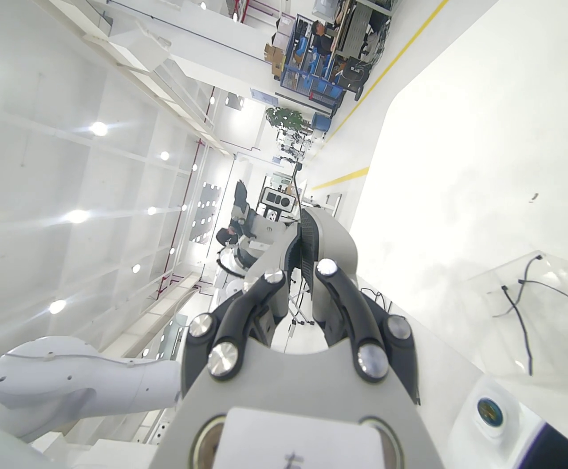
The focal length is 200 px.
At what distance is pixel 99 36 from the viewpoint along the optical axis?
314.8 cm

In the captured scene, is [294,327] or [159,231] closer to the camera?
[294,327]

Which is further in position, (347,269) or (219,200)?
(219,200)

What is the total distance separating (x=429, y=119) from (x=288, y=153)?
6.215 meters

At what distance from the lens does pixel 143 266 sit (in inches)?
228.74

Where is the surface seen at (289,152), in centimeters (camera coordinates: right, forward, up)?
(-34.7, 623.1, 210.6)

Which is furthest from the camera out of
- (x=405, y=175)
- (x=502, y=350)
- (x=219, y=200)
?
(x=219, y=200)

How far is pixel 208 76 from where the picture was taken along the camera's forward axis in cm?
403.8

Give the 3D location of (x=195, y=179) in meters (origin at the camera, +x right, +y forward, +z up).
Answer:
(-3.733, 6.934, 1.400)

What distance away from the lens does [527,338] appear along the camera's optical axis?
200 millimetres

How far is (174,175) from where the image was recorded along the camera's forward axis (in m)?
6.266

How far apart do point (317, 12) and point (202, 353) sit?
4.640 meters

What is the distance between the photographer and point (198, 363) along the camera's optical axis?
2.40 inches

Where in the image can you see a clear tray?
[488,341]

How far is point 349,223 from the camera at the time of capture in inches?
97.83

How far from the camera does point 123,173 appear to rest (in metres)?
4.675

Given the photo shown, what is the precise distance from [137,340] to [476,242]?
7.332 meters

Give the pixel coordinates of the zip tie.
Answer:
(295, 186)
